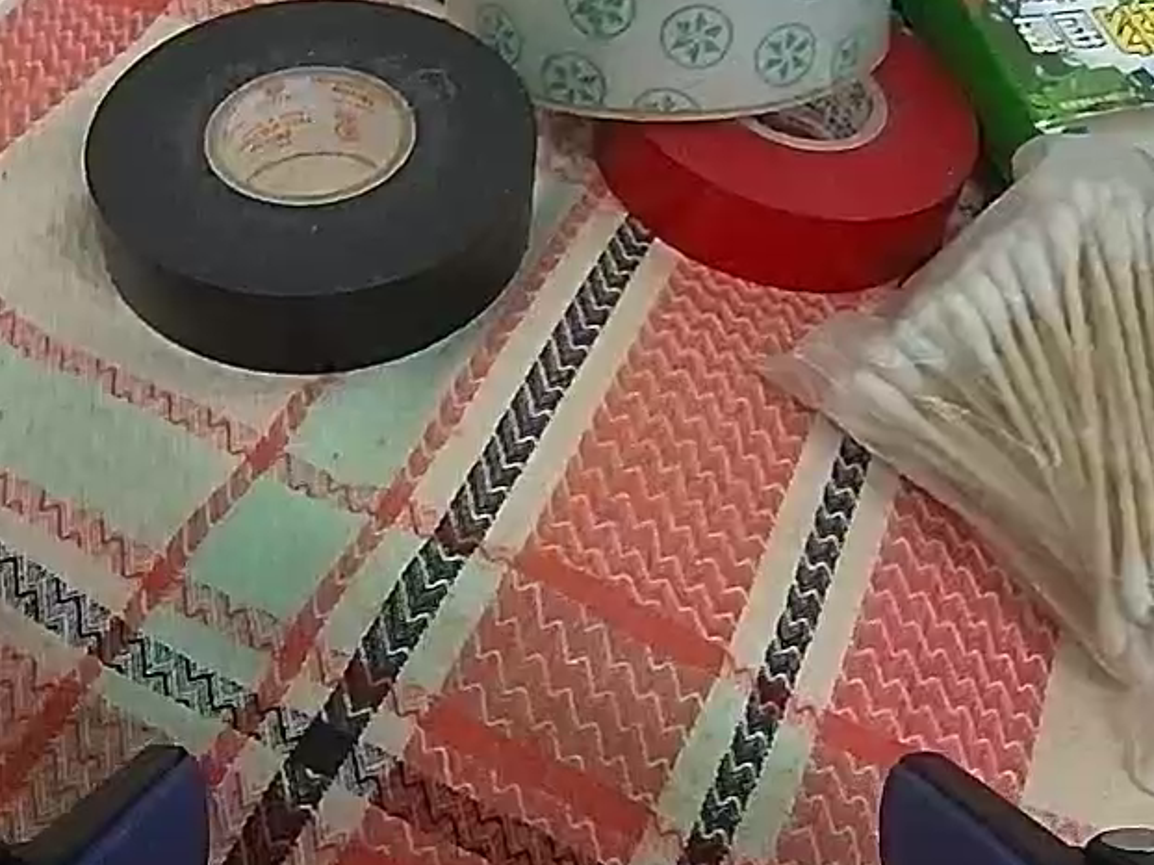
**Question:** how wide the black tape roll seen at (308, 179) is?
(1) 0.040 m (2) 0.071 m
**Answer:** (2)

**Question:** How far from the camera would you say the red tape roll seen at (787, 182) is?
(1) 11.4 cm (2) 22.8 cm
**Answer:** (2)

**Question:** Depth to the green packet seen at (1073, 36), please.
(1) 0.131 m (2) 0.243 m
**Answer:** (2)

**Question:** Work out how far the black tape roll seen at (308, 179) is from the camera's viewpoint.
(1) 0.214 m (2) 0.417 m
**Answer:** (1)

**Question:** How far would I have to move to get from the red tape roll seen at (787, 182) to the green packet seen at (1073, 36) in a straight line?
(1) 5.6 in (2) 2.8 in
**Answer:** (2)

